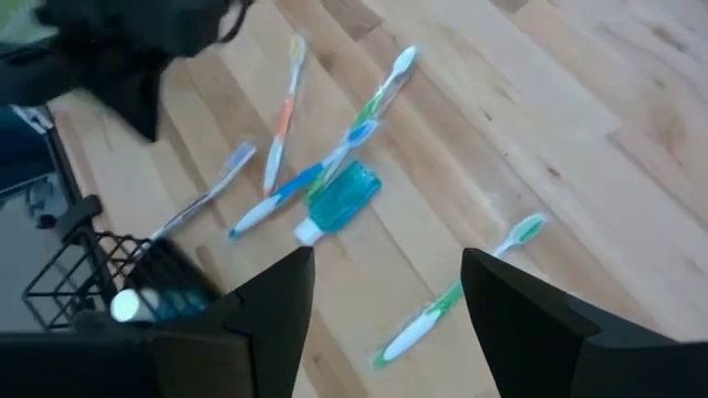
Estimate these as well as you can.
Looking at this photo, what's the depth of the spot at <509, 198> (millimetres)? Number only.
315
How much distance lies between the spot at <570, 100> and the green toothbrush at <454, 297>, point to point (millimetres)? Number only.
207
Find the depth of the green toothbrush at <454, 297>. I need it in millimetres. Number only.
301
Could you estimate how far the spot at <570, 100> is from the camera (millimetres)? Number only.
323
